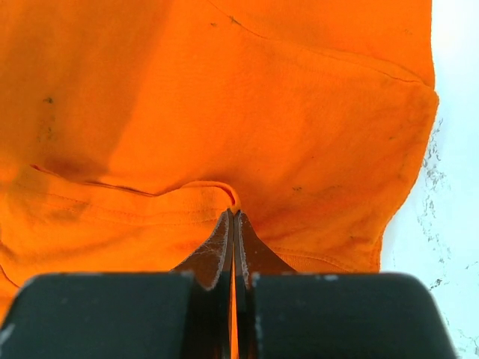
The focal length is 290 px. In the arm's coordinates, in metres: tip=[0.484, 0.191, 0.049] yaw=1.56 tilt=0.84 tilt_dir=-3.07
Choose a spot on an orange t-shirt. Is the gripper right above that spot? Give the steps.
Orange t-shirt: at (299, 112)
Where the gripper would land: (239, 213)
Offset right in the image ≈ 0.035 m
Offset up in the image ≈ 0.058 m
Image right, in the arm's axes = (cos(yaw), sin(yaw)) = (cos(1.56), sin(1.56)) = (0.011, 1.000)
Image up, in the arm's axes = (-sin(yaw), cos(yaw)) = (-1.000, 0.011)
Move = offset right × image right + offset up × image up = 0.035 × (0.011, 1.000) + 0.058 × (-1.000, 0.011) = (-0.058, 0.036) m
New position = tip + move = (0.484, 0.191) + (-0.058, 0.036) = (0.426, 0.227) m
Distance to move = √((-0.058)² + 0.036²) = 0.068 m
Lined up (within 0.02 m)? 0.068 ≥ 0.02, so no
